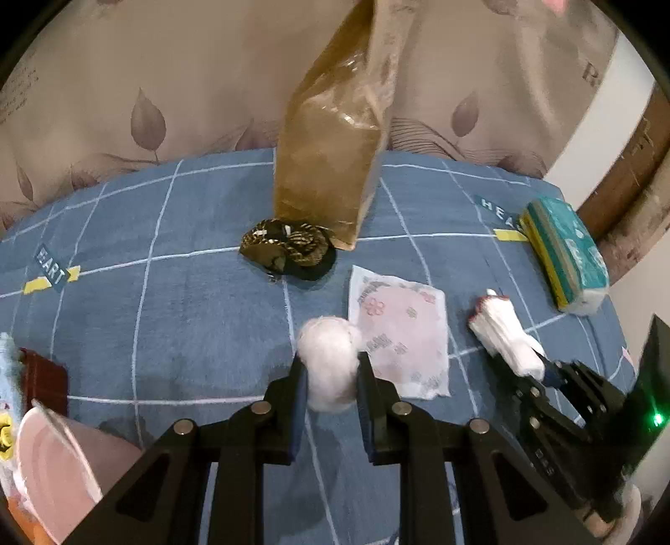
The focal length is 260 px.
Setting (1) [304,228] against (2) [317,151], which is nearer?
(2) [317,151]

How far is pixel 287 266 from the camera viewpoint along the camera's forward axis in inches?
7.28

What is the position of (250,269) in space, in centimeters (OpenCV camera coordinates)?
(-6.6, -1.6, 20.3)

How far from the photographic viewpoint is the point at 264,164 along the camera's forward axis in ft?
0.899

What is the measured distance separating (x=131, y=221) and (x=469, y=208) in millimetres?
404

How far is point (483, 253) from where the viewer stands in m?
0.252

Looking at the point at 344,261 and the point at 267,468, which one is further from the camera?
the point at 344,261

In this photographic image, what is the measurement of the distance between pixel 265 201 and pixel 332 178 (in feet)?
0.338

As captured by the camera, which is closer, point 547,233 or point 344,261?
point 344,261

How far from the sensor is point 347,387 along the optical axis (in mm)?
110

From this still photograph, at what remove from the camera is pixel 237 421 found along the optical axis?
66mm

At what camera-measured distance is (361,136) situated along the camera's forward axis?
13.3 cm

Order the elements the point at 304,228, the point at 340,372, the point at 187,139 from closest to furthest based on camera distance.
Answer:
the point at 340,372, the point at 304,228, the point at 187,139

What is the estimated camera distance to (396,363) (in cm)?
16.9

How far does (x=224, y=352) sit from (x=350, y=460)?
0.371ft

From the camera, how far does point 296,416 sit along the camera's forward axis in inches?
3.01

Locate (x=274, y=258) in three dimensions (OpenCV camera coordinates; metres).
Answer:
(-0.041, -0.022, 0.186)

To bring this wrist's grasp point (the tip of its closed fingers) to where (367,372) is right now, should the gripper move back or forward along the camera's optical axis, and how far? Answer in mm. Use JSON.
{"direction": "back", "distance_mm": 31}

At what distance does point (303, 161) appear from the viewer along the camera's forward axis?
161 millimetres

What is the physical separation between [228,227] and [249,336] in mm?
108

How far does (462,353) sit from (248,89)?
0.353 m

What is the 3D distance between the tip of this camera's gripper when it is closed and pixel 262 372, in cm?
6.1

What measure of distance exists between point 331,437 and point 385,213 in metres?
0.215

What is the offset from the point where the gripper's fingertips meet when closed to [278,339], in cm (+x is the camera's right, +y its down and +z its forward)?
(-3.6, 0.1, 4.7)

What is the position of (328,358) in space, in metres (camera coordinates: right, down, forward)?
(-0.001, 0.030, 0.110)

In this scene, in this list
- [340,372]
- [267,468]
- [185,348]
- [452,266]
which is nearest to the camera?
[340,372]

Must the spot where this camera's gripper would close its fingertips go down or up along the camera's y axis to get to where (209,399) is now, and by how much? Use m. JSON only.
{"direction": "down", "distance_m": 0.039}
